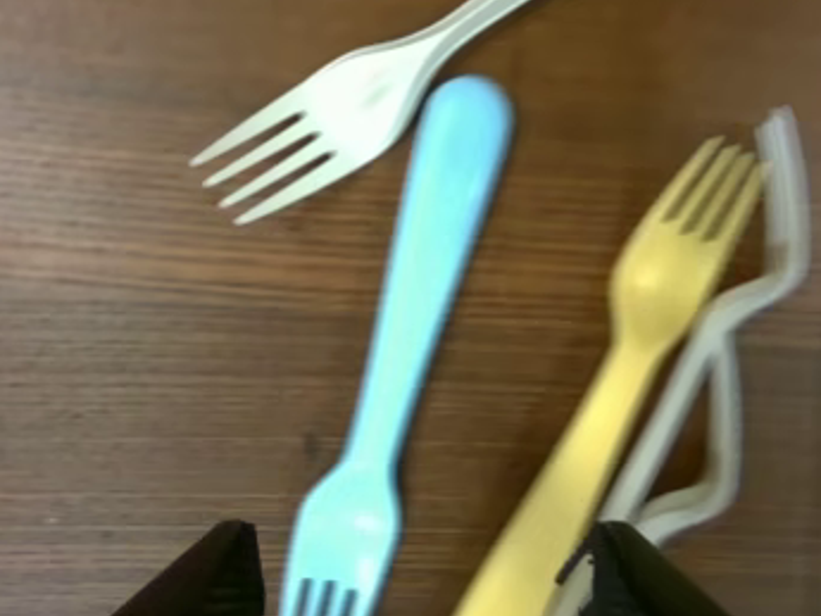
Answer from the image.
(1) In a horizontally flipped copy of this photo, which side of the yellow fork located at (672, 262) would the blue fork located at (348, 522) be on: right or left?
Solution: right
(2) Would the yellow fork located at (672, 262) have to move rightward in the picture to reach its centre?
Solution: no
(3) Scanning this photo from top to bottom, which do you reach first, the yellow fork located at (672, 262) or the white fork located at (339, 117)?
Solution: the white fork
